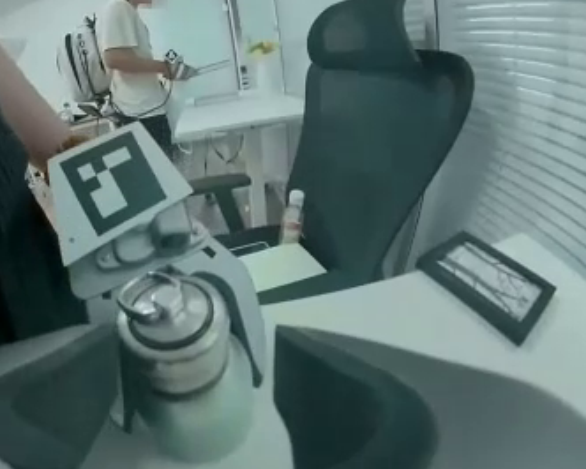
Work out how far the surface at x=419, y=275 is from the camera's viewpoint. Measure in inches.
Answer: 13.5 inches.
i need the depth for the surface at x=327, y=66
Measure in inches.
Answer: 25.7 inches.
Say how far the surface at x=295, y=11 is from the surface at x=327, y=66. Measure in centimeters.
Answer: 64.9 centimeters.
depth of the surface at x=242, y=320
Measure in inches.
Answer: 7.5 inches.
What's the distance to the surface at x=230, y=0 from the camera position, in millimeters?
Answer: 2280 millimeters.
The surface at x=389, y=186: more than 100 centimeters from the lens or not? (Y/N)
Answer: N.
